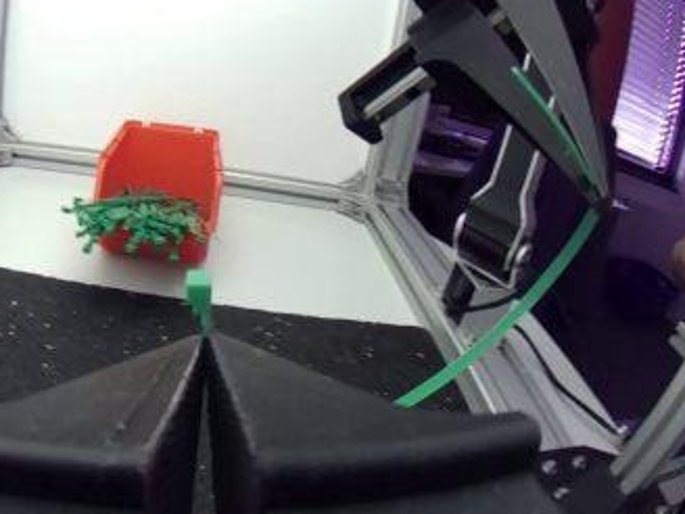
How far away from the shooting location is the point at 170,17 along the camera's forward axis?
66.6 centimetres

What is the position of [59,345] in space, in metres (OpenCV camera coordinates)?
(-0.236, 0.082, 0.348)

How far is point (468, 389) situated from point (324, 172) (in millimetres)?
515

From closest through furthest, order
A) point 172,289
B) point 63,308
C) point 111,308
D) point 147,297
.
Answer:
1. point 63,308
2. point 111,308
3. point 147,297
4. point 172,289

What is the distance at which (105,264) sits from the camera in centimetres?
49.9

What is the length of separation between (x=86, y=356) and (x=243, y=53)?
57.0 centimetres

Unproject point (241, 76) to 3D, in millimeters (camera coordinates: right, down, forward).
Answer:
(-160, -303, 741)

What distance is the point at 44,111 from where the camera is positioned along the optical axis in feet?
2.231

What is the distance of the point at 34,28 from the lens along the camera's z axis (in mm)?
607

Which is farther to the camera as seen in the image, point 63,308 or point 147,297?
point 147,297

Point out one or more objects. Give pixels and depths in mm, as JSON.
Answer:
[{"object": "red box", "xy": [161, 159], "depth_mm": 640}]

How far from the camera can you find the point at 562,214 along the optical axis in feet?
3.648

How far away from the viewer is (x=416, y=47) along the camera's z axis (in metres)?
0.170

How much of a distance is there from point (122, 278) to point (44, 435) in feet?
1.632

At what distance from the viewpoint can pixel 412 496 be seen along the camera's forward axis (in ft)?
0.145

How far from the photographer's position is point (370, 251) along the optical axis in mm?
735

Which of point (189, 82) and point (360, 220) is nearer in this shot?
point (189, 82)

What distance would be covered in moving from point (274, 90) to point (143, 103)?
0.228 meters
